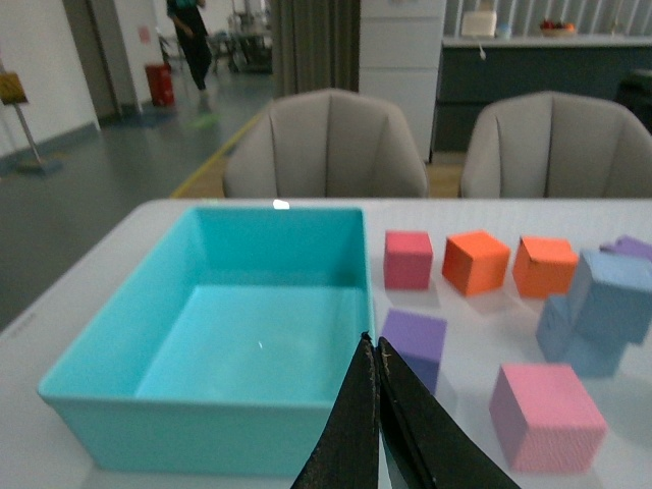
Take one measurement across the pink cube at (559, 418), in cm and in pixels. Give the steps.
Physical span: about 8.6 cm
Edges: (492, 418), (602, 418)
Span in pixels = 602 - 492 = 110 px
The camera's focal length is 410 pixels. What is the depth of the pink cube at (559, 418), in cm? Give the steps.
Depth = focal length * physical span / span in pixels = 410 * 8.6 / 110 = 32.1 cm
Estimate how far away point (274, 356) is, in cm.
45.1
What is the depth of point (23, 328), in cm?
50.2
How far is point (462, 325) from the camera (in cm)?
49.3
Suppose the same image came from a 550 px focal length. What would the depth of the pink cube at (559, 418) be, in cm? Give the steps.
Depth = focal length * physical span / span in pixels = 550 * 8.6 / 110 = 43.0 cm
